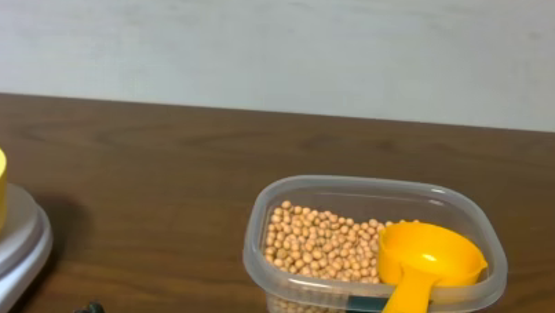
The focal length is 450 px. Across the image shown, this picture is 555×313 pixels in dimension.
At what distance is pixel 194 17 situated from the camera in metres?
0.579

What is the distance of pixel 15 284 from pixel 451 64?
1.750 ft

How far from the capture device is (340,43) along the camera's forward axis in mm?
583

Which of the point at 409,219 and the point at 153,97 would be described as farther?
the point at 153,97

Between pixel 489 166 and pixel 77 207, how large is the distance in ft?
1.471

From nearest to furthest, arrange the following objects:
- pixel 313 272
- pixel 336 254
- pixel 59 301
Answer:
pixel 313 272 → pixel 336 254 → pixel 59 301

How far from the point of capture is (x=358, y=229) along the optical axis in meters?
0.330

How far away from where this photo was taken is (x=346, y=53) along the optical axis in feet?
1.931

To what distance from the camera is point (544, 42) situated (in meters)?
0.565

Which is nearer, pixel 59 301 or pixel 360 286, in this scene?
pixel 360 286

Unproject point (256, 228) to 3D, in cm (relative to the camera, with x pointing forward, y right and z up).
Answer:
(28.2, -1.2, -4.5)

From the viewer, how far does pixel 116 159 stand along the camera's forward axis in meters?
0.501

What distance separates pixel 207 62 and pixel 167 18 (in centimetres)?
7.0

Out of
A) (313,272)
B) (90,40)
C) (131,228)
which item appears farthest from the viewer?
(90,40)

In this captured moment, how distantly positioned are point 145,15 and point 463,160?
1.414 feet

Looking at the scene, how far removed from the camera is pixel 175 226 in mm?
397

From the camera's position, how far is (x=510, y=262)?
1.193 feet

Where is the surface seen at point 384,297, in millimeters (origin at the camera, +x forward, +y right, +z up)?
(231, 58, -76)

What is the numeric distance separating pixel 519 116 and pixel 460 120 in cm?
8.7

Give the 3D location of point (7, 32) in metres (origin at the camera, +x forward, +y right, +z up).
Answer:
(0.603, -0.332, 0.152)

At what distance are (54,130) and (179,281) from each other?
0.310 metres

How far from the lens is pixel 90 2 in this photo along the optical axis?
57.9 centimetres

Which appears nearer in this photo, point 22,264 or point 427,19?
point 22,264
